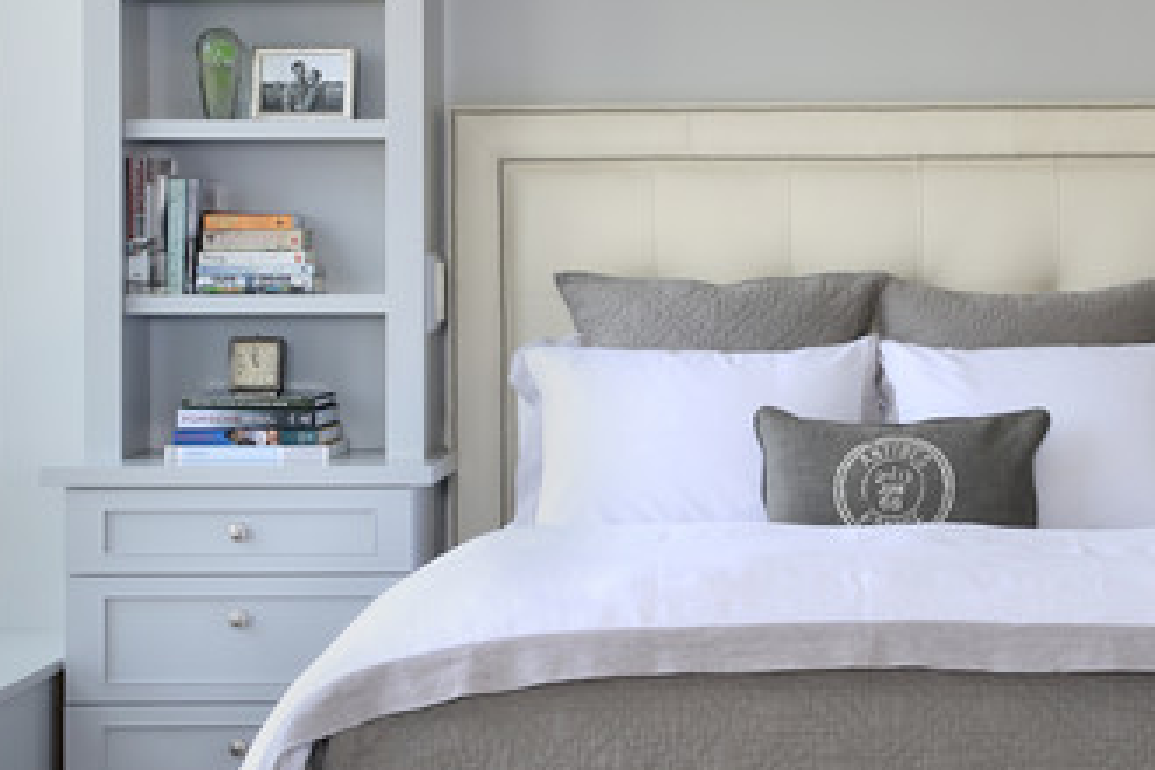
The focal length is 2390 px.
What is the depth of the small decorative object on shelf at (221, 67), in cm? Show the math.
Opposite edges: (221, 26), (221, 120)
Real size ≈ 18.2 cm
Size in pixels = 120 - 26 = 94 px
Distance = focal length × real size / size in pixels = 2390 × 18.2 / 94 = 462.7 cm
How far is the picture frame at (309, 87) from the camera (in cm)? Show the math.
Opposite edges: (250, 81), (356, 83)
Real size ≈ 20.8 cm
Size in pixels = √((356 - 250)² + (83 - 81)²) = 106 px
Distance = focal length × real size / size in pixels = 2390 × 20.8 / 106 = 469.0 cm
